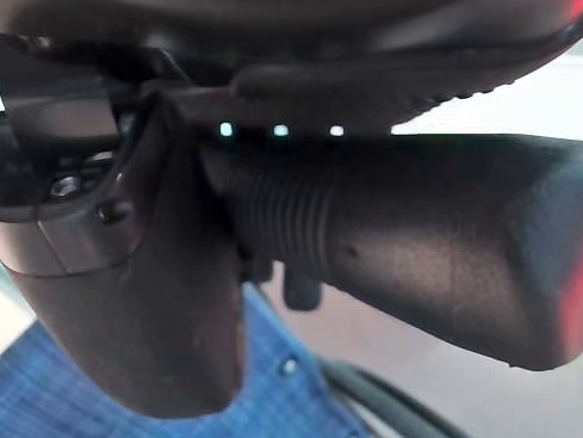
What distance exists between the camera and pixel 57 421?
11.7 centimetres

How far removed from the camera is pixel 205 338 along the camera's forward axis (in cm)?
7.0

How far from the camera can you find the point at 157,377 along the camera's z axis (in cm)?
6.9

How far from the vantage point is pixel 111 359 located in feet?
0.219

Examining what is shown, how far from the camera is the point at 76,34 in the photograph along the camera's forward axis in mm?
58

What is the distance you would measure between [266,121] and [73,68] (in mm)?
35

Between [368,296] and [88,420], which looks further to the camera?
[88,420]

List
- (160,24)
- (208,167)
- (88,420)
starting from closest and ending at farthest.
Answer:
(160,24)
(208,167)
(88,420)

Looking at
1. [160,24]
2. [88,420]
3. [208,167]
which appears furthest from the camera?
[88,420]

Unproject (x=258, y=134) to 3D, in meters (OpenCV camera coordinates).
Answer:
(-0.007, -0.018, 0.080)

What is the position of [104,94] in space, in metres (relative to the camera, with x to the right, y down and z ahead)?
(-0.032, -0.021, 0.061)

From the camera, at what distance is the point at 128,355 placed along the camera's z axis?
66mm

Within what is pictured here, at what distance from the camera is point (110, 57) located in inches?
2.47

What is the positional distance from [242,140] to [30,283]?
4.9cm

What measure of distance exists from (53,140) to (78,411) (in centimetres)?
11.0

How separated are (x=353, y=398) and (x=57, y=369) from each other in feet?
0.691

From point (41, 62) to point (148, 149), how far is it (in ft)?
0.075

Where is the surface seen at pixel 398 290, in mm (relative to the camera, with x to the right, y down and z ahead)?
(19, 13, 63)

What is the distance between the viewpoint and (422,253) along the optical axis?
0.195ft

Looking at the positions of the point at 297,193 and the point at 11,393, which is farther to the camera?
the point at 11,393

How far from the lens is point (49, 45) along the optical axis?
6.0 centimetres

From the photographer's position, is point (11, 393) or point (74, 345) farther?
point (11, 393)
